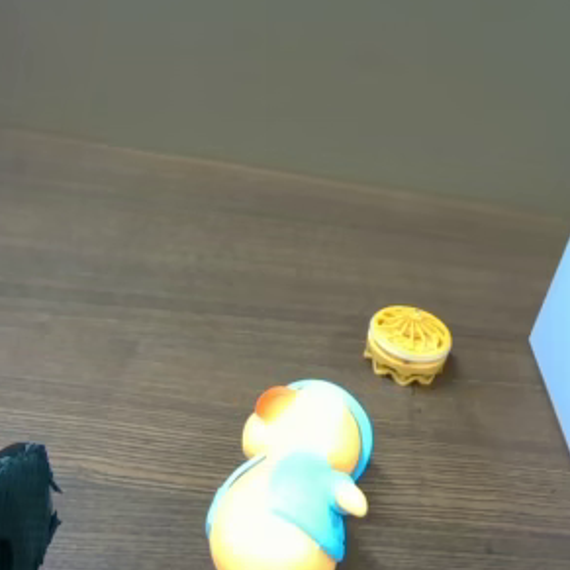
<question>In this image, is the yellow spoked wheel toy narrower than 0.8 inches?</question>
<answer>No.</answer>
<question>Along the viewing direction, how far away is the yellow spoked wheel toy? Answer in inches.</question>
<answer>Depth: 15.1 inches.</answer>
